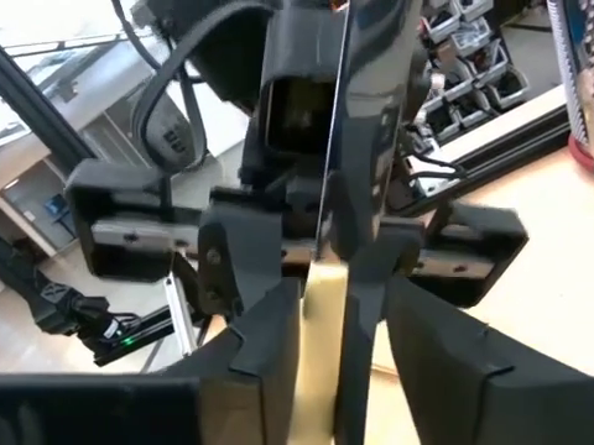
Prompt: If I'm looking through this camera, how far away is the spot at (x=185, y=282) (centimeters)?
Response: about 65.5 centimeters

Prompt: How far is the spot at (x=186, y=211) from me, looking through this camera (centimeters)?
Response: about 17.3 centimeters

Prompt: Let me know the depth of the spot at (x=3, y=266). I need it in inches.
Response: about 28.4 inches

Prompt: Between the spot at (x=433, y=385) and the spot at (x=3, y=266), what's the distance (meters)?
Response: about 0.852 meters

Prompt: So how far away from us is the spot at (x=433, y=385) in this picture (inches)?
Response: about 3.0 inches

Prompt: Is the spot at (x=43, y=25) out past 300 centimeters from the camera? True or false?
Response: true

